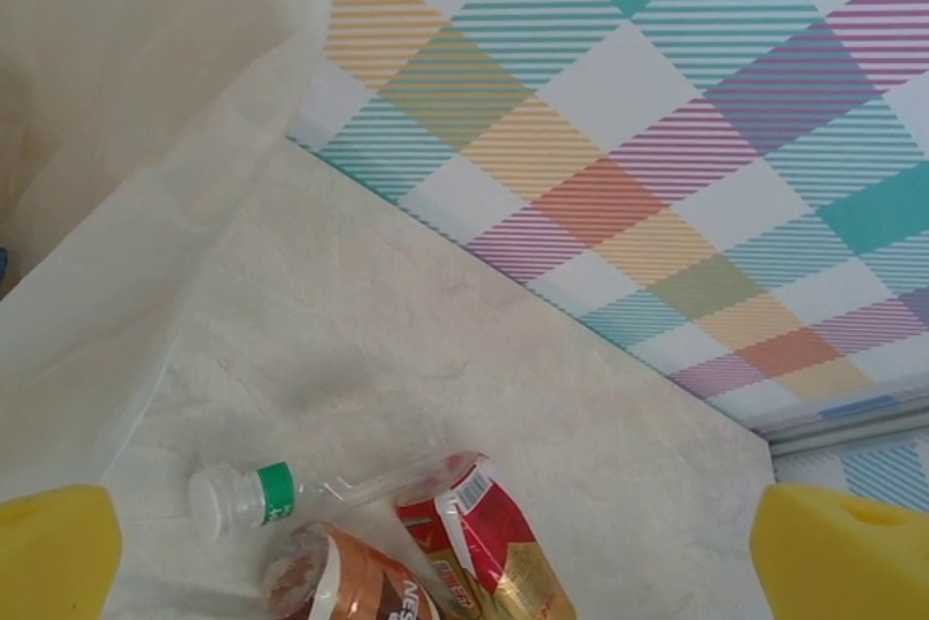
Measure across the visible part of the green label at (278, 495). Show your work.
Physical span ≈ 2.9 cm
Edges: (274, 465), (281, 517)
Span in the image = √((281 - 274)² + (517 - 465)²) = 52 px
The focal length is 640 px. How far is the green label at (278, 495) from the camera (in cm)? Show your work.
Distance = focal length × physical span / span in the image = 640 × 2.9 / 52 = 35.7 cm
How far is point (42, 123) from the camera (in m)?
0.27
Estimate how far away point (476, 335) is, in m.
0.59
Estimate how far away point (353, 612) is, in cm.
34.3
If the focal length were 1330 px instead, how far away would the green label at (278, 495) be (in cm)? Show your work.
Distance = focal length × physical span / span in the image = 1330 × 2.9 / 52 = 74.2 cm
